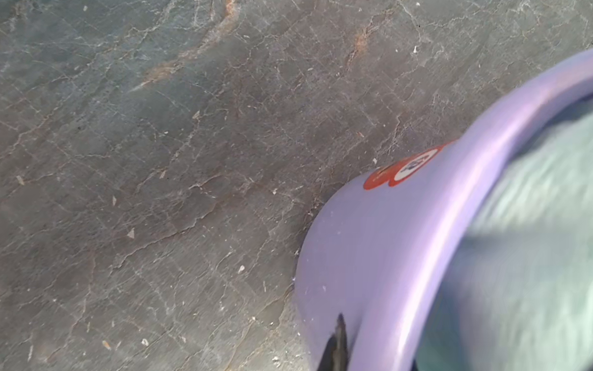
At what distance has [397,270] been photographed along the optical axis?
0.203 feet

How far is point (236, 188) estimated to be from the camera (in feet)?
0.897

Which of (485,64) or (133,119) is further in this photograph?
(485,64)

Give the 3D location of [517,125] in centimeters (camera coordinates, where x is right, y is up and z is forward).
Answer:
(4.2, 1.1, 5.7)

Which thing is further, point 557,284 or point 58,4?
point 58,4

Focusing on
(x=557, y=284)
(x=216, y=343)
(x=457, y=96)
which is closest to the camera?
(x=557, y=284)

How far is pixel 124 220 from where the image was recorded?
263 mm

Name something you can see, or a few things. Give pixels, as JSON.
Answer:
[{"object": "purple bucket", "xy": [376, 246]}]

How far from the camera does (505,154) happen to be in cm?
5.7

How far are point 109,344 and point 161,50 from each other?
0.644 feet

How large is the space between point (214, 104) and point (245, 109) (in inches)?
0.90

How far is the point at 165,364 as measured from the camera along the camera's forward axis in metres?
0.254

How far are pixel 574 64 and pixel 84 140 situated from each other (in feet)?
0.946

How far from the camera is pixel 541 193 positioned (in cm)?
5.5

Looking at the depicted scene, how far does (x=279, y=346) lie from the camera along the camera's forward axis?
26.1 centimetres

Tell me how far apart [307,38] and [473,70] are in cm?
17.0

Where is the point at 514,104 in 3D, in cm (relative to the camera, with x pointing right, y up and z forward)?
(4.3, 1.5, 5.9)

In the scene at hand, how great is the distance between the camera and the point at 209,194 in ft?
0.889
